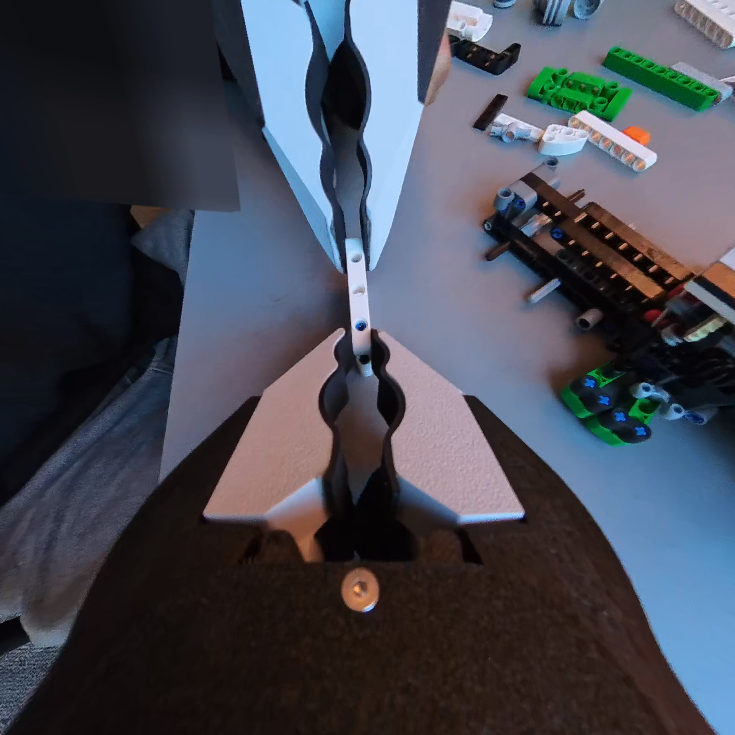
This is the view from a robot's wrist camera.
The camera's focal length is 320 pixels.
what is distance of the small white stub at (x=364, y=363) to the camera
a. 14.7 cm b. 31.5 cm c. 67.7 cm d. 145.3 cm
a.
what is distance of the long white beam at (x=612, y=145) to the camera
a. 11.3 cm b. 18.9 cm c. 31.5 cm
b.
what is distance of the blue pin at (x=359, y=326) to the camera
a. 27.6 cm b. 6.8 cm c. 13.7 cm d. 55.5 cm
c.
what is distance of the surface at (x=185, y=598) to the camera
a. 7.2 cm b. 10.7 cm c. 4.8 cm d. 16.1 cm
c.
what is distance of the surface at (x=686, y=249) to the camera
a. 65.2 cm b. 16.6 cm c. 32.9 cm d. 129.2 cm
b.
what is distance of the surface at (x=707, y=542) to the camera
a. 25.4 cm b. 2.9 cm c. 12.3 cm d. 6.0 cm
c.
